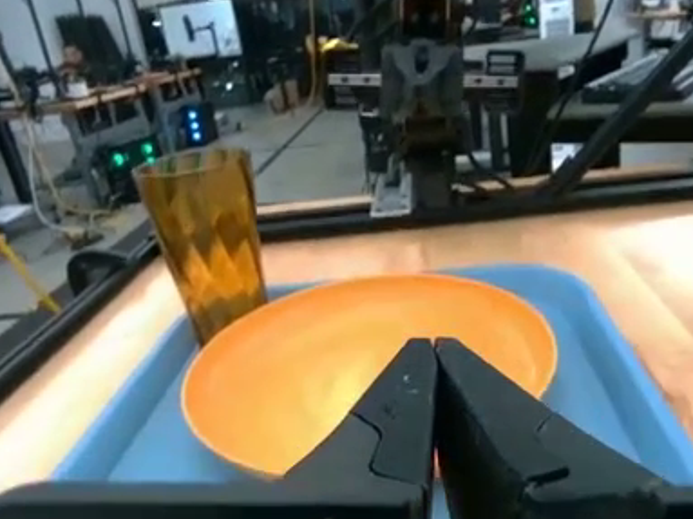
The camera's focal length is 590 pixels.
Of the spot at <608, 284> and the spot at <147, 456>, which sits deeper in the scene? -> spot at <608, 284>
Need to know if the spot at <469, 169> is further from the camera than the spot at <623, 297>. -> Yes.
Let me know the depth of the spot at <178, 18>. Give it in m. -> 5.650
